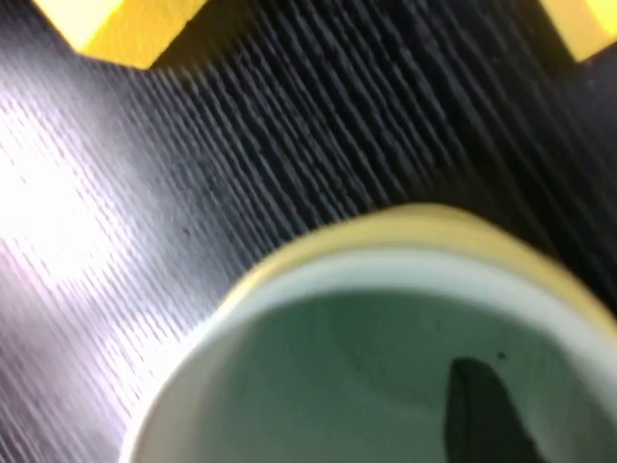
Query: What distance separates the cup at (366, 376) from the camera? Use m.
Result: roughly 0.175 m
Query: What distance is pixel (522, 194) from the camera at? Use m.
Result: roughly 0.161 m
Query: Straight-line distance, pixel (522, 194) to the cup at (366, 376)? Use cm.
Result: roughly 6.9 cm
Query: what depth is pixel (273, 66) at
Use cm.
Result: roughly 17.1 cm
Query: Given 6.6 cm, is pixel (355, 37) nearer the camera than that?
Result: no
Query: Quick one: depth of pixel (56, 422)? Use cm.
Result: roughly 21.1 cm
